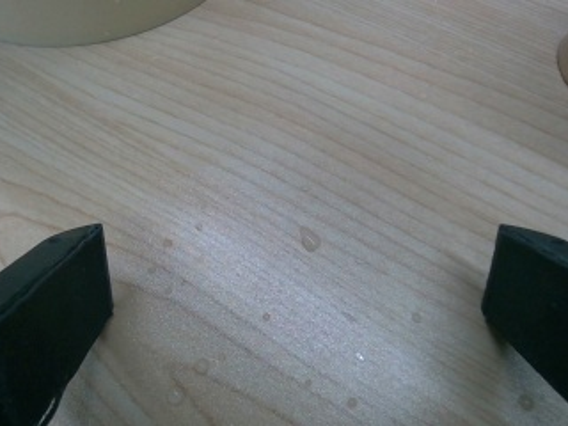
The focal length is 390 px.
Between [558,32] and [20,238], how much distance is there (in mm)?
194

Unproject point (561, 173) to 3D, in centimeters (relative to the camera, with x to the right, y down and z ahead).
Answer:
(8.3, -1.2, 11.9)

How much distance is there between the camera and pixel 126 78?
0.423ft

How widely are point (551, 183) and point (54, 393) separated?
0.135 metres

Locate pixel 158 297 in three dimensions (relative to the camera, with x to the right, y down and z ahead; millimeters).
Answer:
(-32, 22, 97)

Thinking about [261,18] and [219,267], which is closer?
[219,267]

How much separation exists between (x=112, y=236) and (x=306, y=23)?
10.4cm

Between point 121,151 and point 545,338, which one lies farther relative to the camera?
point 121,151

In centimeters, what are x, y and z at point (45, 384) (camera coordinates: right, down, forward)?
(-3.9, 2.8, 6.1)

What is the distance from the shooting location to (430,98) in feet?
0.428

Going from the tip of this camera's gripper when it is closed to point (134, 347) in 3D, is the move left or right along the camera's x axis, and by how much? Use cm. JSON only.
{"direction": "left", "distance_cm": 3.9}

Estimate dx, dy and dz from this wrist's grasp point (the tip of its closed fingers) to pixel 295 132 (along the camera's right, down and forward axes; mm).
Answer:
(1, -32, 9)

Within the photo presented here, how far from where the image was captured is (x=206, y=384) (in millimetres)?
89

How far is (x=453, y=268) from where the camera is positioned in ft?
0.341

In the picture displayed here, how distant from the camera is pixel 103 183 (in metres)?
0.111

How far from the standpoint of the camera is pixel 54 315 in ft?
0.206

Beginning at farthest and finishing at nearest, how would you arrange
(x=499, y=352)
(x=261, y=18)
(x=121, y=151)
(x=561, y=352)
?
1. (x=261, y=18)
2. (x=121, y=151)
3. (x=499, y=352)
4. (x=561, y=352)

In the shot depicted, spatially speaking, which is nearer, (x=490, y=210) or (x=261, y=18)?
(x=490, y=210)

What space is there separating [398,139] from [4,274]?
0.353 ft

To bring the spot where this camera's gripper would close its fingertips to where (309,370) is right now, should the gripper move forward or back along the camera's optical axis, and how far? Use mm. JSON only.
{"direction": "back", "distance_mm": 21}

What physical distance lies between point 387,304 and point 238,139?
0.065 meters

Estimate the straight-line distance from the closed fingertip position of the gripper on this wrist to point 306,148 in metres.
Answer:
0.028

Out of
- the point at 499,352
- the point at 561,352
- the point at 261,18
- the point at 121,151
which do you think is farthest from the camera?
the point at 261,18

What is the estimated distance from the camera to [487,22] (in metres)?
0.149

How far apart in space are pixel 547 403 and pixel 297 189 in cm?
7.8

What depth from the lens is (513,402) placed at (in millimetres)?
90

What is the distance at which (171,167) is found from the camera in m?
0.114
